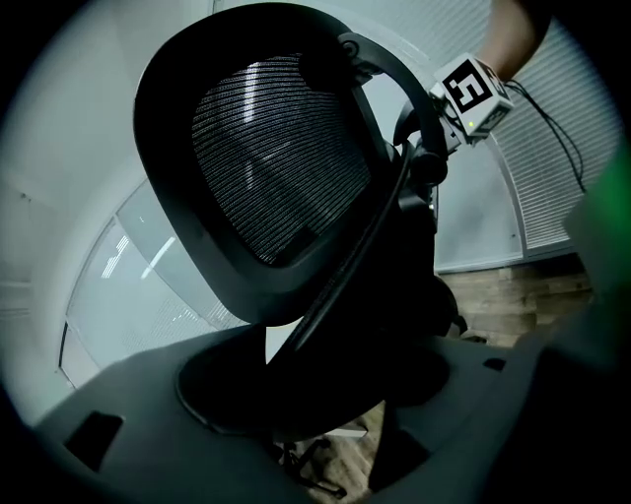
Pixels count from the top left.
What's the depth to point (188, 307)? 830 millimetres
What's the depth to point (441, 214)? 663 millimetres
What's the depth to point (444, 199)? 593 millimetres
What's the depth to point (206, 315)? 868 millimetres
Length of the straight line joining point (444, 199) and point (441, 214)? 99 millimetres
